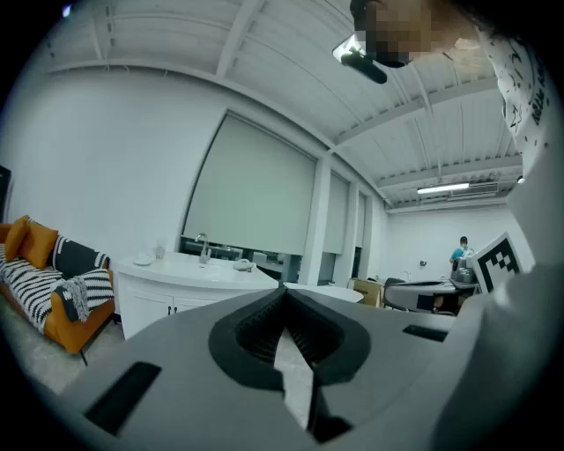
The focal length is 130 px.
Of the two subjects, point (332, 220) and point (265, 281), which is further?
point (332, 220)

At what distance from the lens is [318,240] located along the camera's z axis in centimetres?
178.7

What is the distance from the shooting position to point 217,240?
1.234 meters

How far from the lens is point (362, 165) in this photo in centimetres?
232.3

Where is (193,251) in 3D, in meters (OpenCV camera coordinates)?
(-1.170, 0.342, 1.511)

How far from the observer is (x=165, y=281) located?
0.497 m

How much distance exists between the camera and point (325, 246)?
211.3 centimetres

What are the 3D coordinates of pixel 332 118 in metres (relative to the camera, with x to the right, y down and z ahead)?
(0.679, -1.488, 1.492)

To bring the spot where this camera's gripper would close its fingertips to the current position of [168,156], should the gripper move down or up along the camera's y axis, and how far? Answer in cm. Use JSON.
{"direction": "up", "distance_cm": 63.9}

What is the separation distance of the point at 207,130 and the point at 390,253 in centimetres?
482.0

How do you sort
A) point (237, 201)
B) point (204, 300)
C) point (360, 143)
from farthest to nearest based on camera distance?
1. point (360, 143)
2. point (237, 201)
3. point (204, 300)

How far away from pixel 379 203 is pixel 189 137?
4.126 meters

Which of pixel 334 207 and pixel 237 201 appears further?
pixel 334 207

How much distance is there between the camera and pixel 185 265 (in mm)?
843

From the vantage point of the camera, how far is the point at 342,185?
8.020 ft

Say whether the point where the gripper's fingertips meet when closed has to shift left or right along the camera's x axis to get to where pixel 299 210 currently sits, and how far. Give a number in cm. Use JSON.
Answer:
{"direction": "right", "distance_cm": 20.3}

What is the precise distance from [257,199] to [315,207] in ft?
2.768

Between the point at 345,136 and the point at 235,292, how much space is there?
230.0 centimetres

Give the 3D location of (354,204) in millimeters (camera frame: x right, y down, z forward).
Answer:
(1381, -398, 2393)

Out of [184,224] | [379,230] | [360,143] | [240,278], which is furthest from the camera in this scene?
[379,230]

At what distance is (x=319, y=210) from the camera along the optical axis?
5.970 ft

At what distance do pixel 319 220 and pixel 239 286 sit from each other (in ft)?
4.595

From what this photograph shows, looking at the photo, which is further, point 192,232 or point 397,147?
point 397,147

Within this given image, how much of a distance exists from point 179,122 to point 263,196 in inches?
46.16

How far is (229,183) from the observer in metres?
1.306

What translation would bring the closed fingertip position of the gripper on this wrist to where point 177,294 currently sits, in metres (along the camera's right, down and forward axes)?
(-0.574, 0.318, 0.439)

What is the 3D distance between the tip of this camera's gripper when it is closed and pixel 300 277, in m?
1.814
